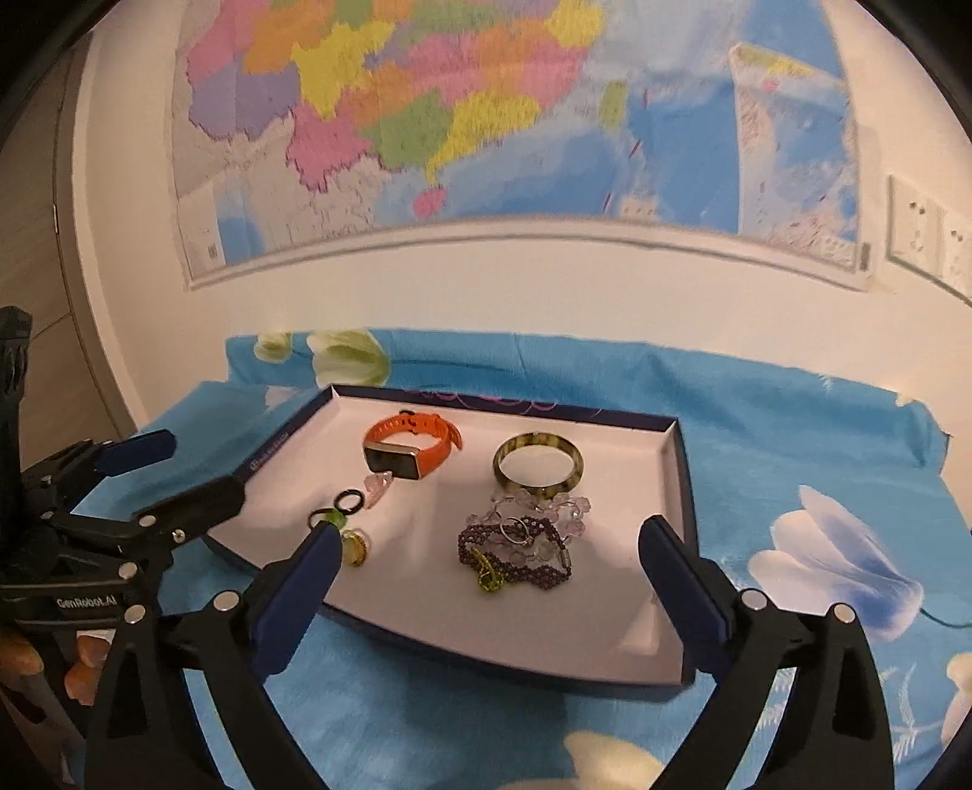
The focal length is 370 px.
A straight line from the orange watch @ (x=406, y=462) to the blue cloth @ (x=376, y=714) would be 6.3 inches long.
The orange watch has a width of 2.7 inches.
